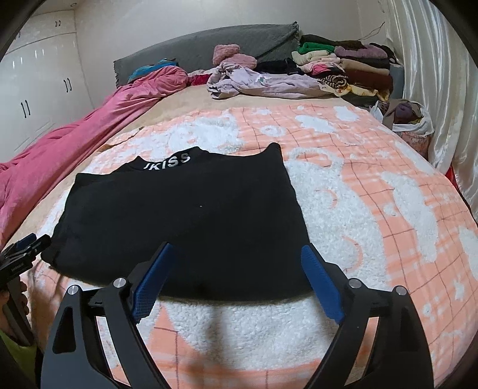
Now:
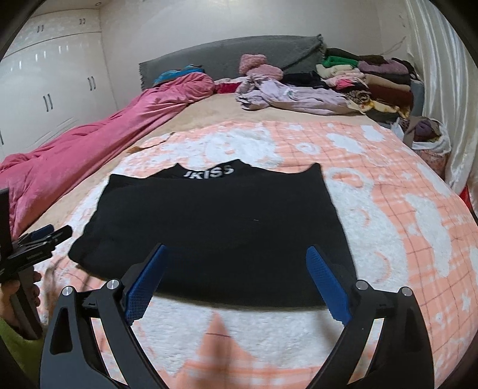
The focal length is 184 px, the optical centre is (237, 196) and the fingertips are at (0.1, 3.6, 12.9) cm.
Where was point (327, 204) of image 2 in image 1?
[286, 185]
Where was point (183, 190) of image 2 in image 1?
[143, 182]
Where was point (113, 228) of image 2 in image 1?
[78, 226]
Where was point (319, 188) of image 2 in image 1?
[277, 170]
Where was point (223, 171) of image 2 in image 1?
[180, 160]
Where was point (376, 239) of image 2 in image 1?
[345, 221]
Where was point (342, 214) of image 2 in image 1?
[304, 196]
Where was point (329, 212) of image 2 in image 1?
[288, 194]
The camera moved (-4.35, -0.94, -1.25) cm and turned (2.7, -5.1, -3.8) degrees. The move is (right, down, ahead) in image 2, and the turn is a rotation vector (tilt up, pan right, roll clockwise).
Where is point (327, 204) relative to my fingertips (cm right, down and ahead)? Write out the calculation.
Same point in image 1: (286, 185)
Lens distortion: too large to triangulate
Depth ≈ 23.4 cm
Right of the camera ≈ 12.6 cm
Down from the camera ≈ 1.0 cm
Offset = (right, down, depth) − fingertips = (12.6, 1.0, 23.4) − (0.1, 3.6, 12.9) = (12.5, -2.6, 10.5) cm
Between the fingers? no
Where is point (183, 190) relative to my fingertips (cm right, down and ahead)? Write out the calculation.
Same point in image 1: (143, 182)
Lens distortion: too large to triangulate
Depth ≈ 30.5 cm
Right of the camera ≈ -9.2 cm
Down from the camera ≈ -1.0 cm
Offset = (right, down, depth) − fingertips = (-9.2, -1.0, 30.5) − (0.1, 3.6, 12.9) = (-9.3, -4.6, 17.6) cm
Between the fingers? no
